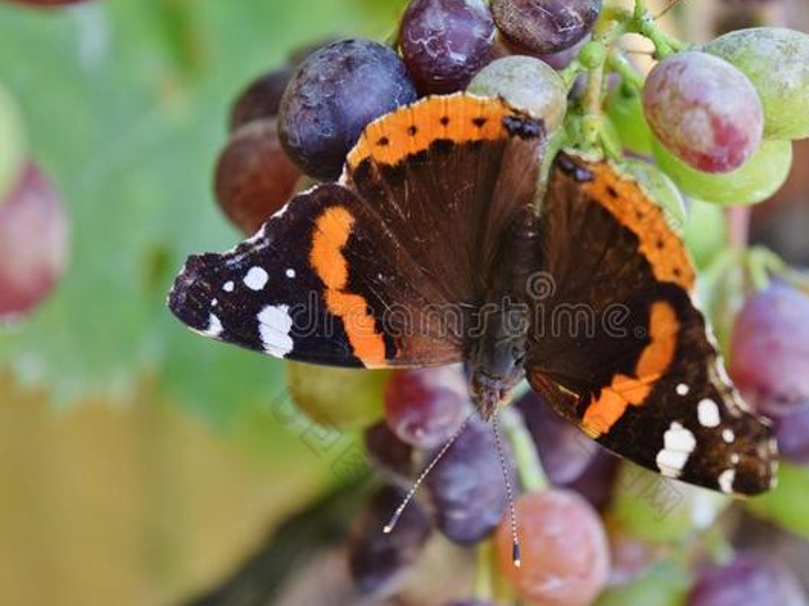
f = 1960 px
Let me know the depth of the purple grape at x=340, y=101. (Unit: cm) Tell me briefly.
From the lens, the purple grape at x=340, y=101 is about 17.9 centimeters away.
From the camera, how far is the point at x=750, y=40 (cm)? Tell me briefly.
The point at x=750, y=40 is at a depth of 17.8 centimeters.
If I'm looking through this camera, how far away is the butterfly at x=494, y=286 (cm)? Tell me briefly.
Along the camera's viewing axis, the butterfly at x=494, y=286 is 20.6 centimeters out.
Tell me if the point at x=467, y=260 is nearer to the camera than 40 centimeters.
Yes
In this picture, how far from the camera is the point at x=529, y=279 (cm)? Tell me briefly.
The point at x=529, y=279 is at a depth of 20.3 centimeters.
